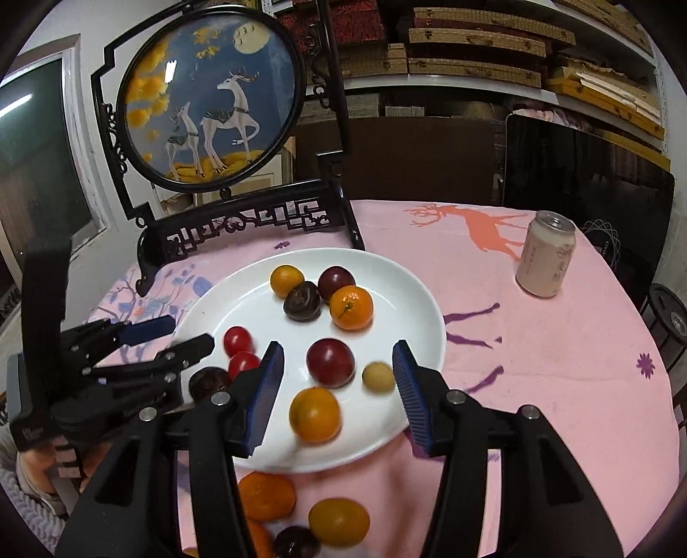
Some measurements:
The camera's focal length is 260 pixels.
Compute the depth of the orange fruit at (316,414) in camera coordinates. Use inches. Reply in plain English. Seen from the camera, the orange fruit at (316,414) lies at a depth of 6 inches.
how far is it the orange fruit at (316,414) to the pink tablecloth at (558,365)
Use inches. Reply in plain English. Straight-line distance, the orange fruit at (316,414) to the pink tablecloth at (558,365): 9 inches.
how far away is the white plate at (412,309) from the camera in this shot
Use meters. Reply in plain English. From the viewpoint of this photo, the white plate at (412,309) is 0.24 meters away.
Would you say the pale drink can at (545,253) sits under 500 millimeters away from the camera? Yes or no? Yes.
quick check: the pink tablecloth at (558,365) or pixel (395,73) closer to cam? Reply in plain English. Of the pink tablecloth at (558,365) and pixel (395,73), nearest the camera position is the pink tablecloth at (558,365).
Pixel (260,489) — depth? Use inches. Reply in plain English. From the lens, pixel (260,489) is about 5 inches away.
